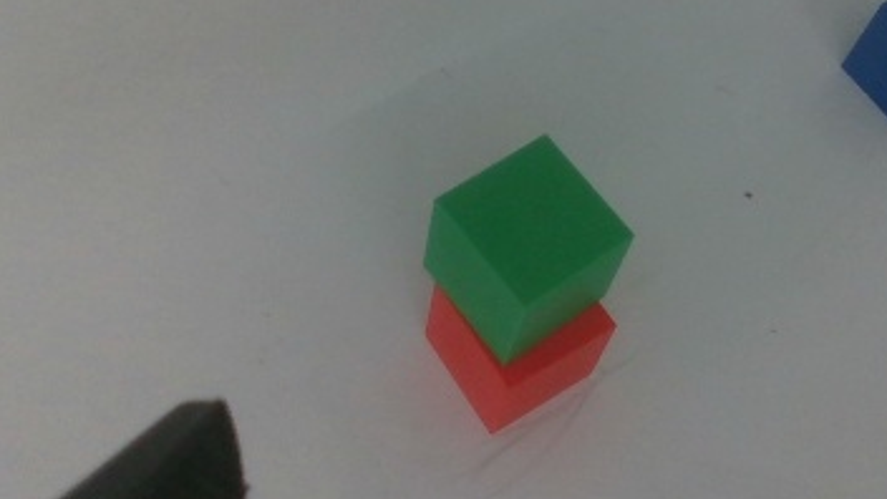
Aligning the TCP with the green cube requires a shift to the left.
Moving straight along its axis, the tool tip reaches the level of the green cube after ten inches.
